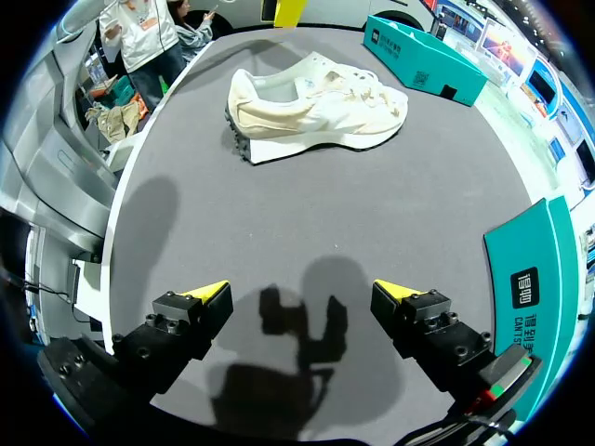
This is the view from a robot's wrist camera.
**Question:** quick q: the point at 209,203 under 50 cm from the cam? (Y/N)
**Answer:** Y.

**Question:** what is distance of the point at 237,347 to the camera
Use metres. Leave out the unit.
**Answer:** 0.171

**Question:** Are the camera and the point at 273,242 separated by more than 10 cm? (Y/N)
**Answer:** Y.

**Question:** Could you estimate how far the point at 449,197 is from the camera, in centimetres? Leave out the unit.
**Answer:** 24.9

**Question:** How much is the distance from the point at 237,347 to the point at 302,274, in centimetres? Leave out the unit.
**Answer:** 11.3

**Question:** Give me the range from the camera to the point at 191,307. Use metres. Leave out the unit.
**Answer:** 0.063

